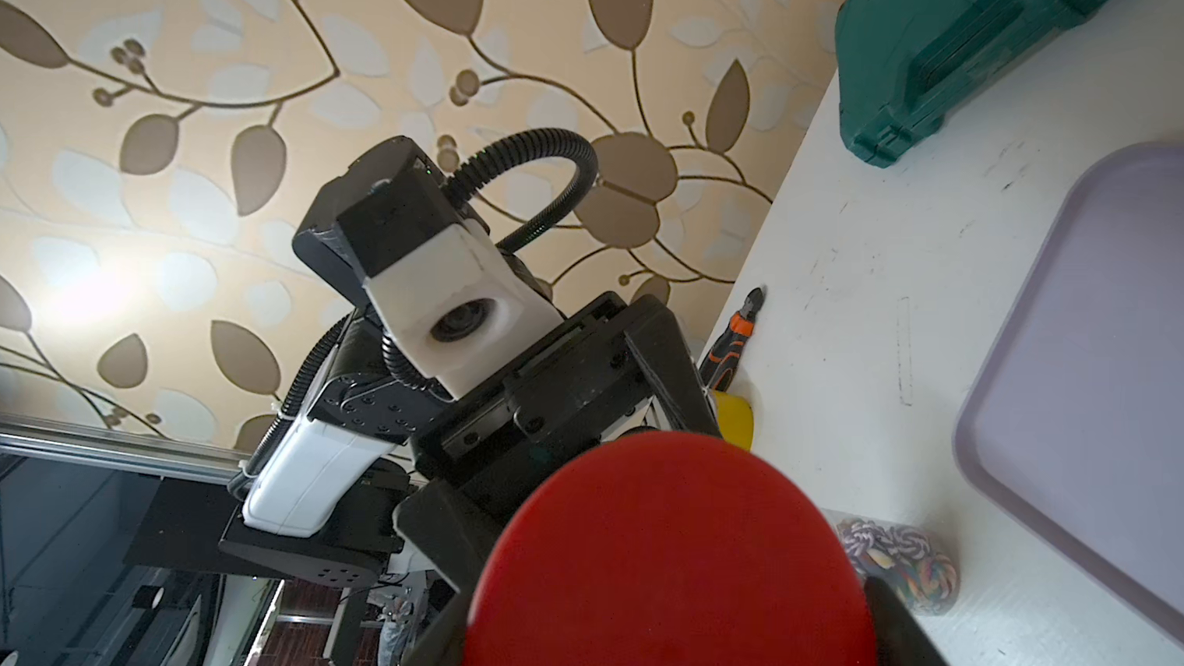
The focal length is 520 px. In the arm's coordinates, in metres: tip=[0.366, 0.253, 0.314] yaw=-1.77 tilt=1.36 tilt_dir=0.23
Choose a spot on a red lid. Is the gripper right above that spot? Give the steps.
Red lid: at (669, 614)
Going straight down, the gripper lands at: (655, 618)
Error right in the picture ~ 0.010 m
Error up in the picture ~ -0.001 m
Picture right, in the arm's axes = (cos(yaw), sin(yaw)) = (cos(-1.77), sin(-1.77)) = (-0.198, -0.980)
Picture up, in the arm's axes = (-sin(yaw), cos(yaw)) = (0.980, -0.198)
Move = error right * picture right + error up * picture up = 0.010 * (-0.198, -0.980) + (-0.001) * (0.980, -0.198) = (-0.003, -0.010) m
Target = tip + move = (0.366, 0.253) + (-0.003, -0.010) = (0.363, 0.243) m
Distance to move = sqrt((-0.003)**2 + (-0.010)**2) = 0.010 m
Lined up (within 0.02 m)? 0.010 < 0.02, so yes
